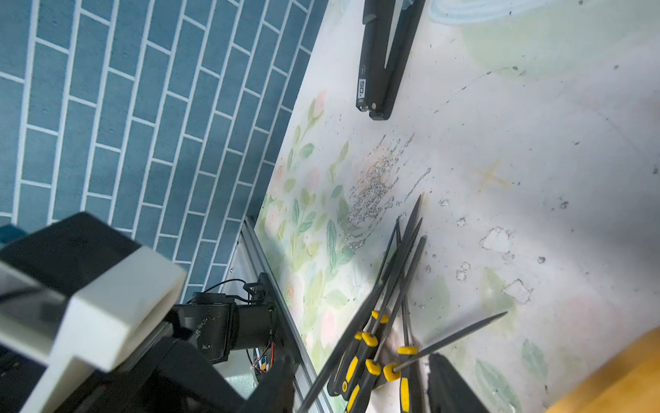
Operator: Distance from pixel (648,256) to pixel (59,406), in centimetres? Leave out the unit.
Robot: 27.2
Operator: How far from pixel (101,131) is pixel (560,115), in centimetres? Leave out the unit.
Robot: 64.2
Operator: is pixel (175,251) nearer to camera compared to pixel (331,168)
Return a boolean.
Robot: False
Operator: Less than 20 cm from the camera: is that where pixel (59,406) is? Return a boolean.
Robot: True
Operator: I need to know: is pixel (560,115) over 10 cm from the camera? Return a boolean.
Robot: True
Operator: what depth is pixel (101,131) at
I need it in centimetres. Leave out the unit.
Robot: 49.8
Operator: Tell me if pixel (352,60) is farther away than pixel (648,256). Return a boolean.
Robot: True
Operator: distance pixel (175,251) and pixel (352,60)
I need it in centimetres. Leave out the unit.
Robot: 53.8
